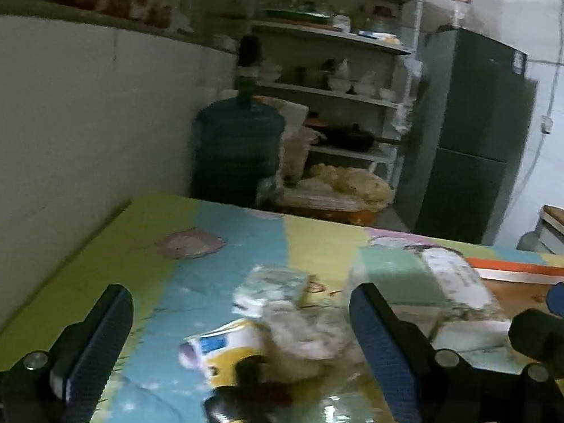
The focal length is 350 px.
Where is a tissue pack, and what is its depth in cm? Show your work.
Location: (276, 286)
Endpoints: (235, 289), (304, 297)
Size in the image = √((304 − 235)² + (297 − 289)²) = 69 px
Actual size ≈ 6.5 cm
Depth = focal length × actual size / size in the image = 350 × 6.5 / 69 = 33.0 cm
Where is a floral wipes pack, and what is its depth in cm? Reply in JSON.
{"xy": [463, 281], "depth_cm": 28.4}
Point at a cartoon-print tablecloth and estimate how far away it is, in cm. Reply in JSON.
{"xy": [146, 253], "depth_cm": 39.4}
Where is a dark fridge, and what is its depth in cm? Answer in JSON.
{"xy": [467, 139], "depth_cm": 174.9}
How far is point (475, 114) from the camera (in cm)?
168.4
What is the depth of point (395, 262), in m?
0.30
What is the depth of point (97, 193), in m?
0.44
